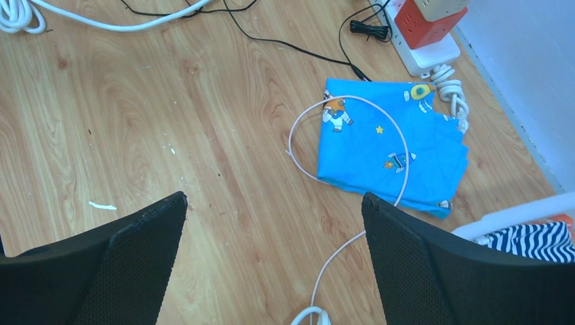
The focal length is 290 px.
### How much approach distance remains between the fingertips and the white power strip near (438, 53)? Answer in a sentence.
Projected onto the approach axis, the distance from the fingertips to the white power strip near (438, 53) comes to 33 cm.

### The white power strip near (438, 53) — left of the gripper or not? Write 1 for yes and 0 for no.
0

